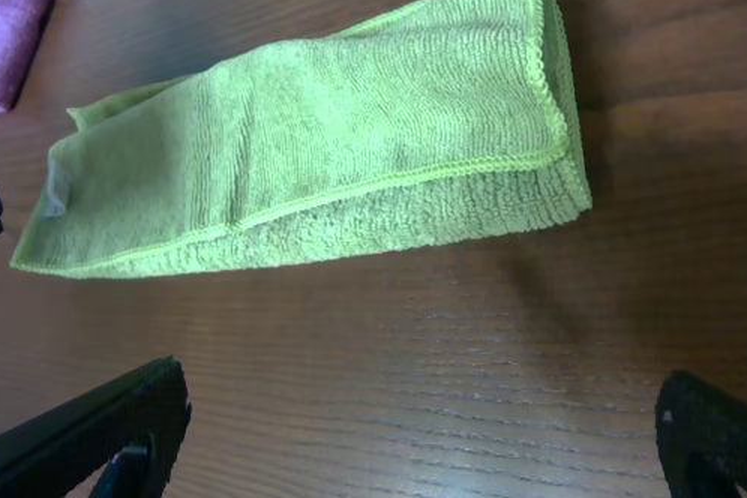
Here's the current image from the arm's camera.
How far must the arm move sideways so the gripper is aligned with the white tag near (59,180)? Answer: 20.3 centimetres to the left.
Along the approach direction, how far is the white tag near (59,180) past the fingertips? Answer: 18.2 centimetres.
